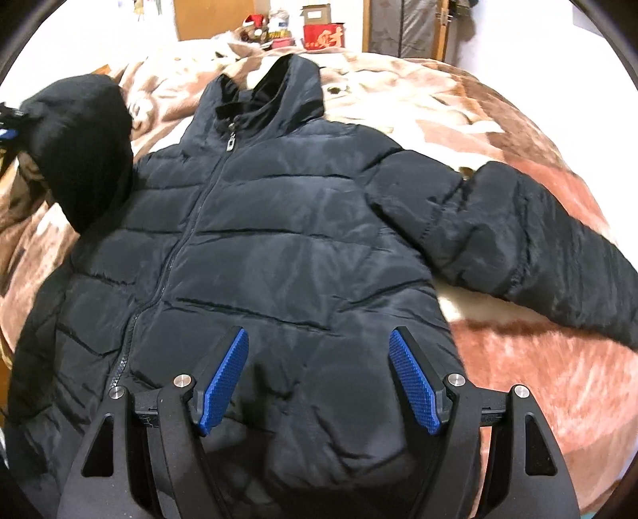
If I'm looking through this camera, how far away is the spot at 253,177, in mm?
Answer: Approximately 266mm
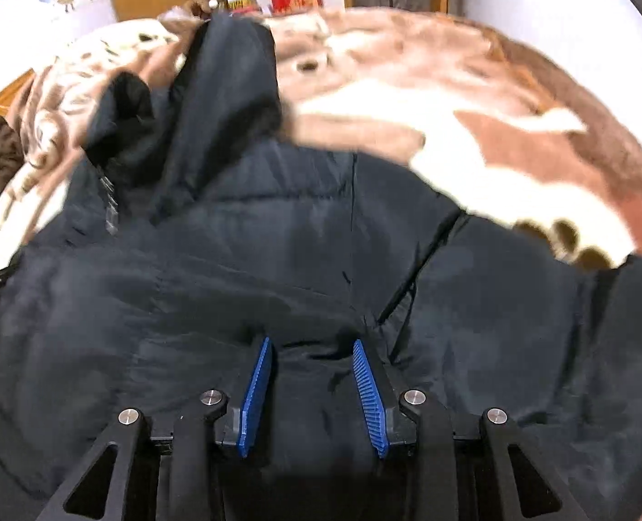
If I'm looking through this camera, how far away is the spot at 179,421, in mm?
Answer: Approximately 60mm
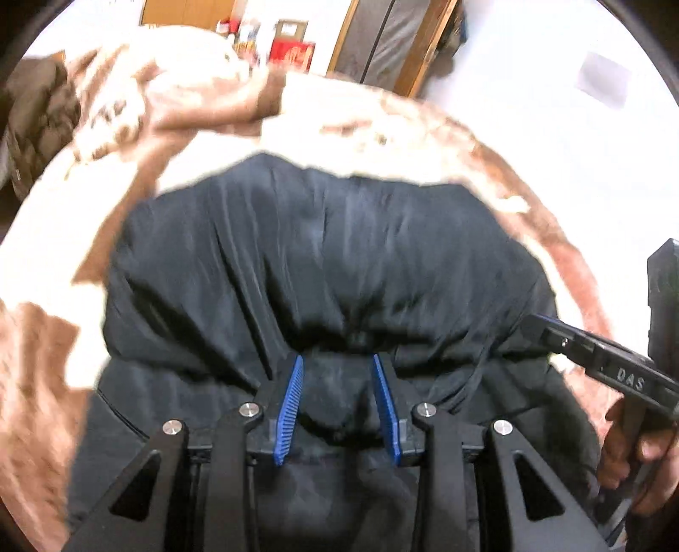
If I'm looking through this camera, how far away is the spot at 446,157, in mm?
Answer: Approximately 566mm
